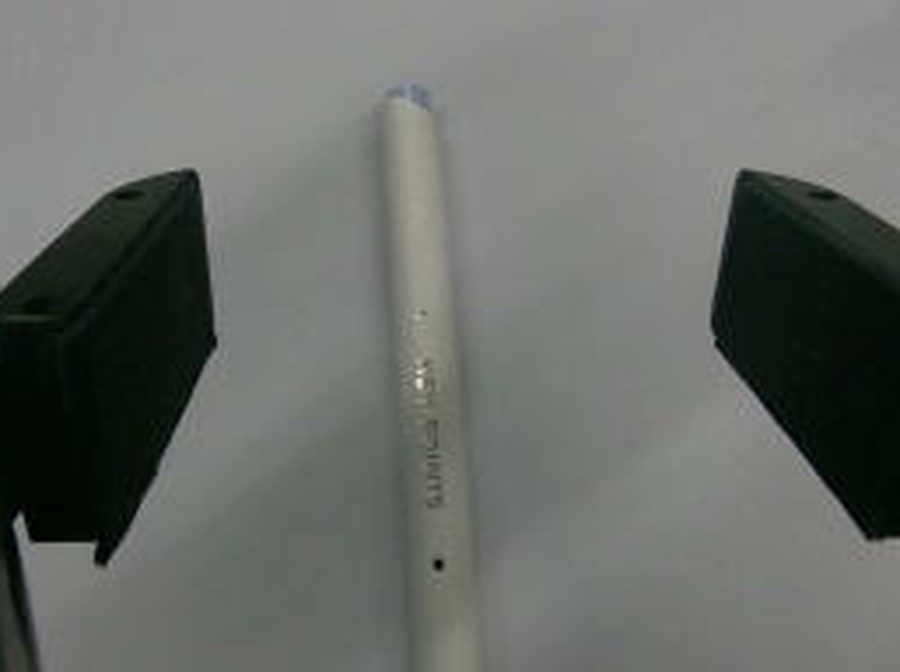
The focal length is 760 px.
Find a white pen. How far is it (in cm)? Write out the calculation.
Location: (432, 400)
Opposite edges: (396, 382), (456, 378)
Apparent size = √((456 - 396)² + (382 - 378)²) = 60 px
Actual size ≈ 1.2 cm
Distance from the camera = focal length × actual size / apparent size = 760 × 1.2 / 60 = 15.2 cm
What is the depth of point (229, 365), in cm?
17.2
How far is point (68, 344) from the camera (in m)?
0.070
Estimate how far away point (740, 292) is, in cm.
10.5
